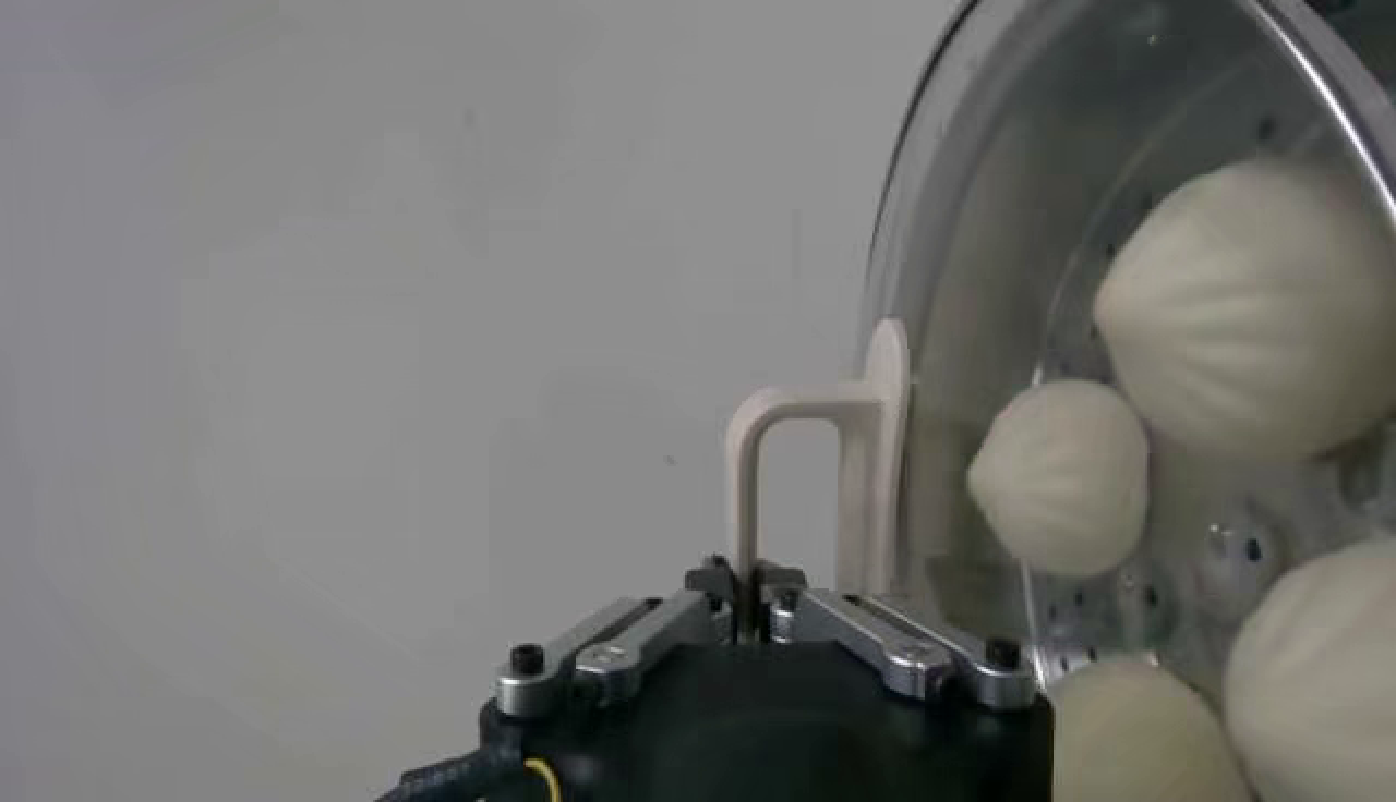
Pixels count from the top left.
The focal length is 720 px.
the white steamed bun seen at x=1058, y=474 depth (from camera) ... 25 cm
